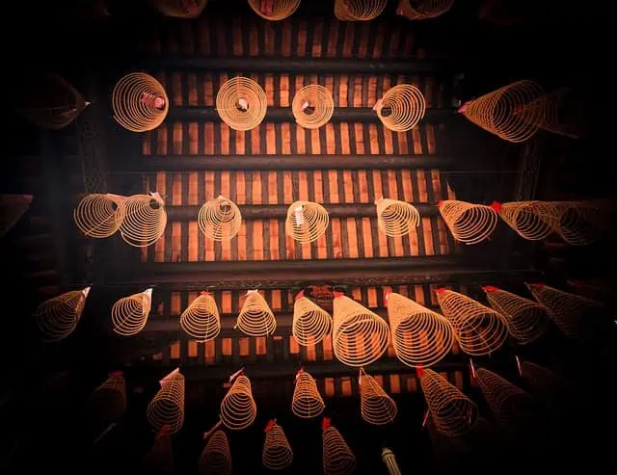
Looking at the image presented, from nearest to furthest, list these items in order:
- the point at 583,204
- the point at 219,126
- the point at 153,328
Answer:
the point at 583,204
the point at 153,328
the point at 219,126

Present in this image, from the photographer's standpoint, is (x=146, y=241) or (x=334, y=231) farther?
(x=334, y=231)

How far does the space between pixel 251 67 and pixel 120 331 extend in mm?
4300

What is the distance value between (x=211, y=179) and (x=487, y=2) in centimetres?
446

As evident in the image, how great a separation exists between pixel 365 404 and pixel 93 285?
161 inches

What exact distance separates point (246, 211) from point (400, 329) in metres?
2.92

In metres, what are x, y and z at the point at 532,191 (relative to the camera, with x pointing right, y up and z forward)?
(3.15, 0.65, 5.02)

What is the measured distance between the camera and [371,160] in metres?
5.82

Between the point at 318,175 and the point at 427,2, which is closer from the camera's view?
the point at 427,2

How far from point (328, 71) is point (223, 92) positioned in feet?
6.25

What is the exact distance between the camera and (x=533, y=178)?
4.98 meters

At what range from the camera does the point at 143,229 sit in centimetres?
476

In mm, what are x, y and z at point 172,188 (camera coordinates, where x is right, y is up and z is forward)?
(-2235, 806, 5844)

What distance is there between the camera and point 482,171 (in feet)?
18.1

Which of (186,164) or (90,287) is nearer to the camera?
(90,287)

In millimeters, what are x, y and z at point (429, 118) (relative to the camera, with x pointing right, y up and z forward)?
(1948, 1909, 5742)

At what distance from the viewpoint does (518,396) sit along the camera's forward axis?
477 centimetres

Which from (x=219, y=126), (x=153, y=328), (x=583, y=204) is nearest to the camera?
(x=583, y=204)

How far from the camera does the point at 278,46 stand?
5.71m

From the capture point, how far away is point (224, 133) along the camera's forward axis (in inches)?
233

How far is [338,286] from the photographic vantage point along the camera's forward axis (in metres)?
5.00

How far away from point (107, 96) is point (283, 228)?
3.18 m

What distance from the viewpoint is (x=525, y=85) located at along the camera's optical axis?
425cm
